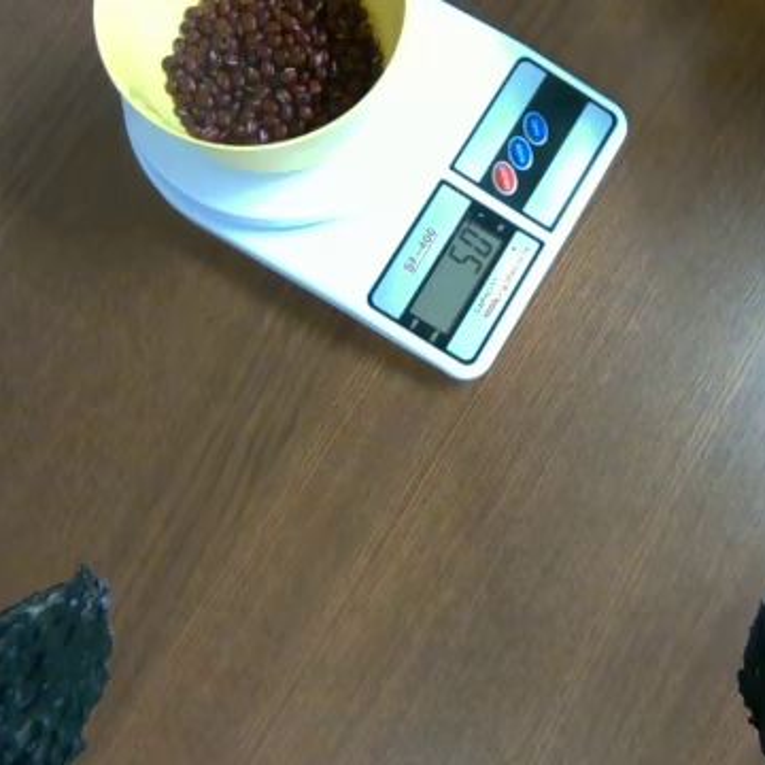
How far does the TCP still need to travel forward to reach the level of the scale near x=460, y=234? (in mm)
approximately 241 millimeters
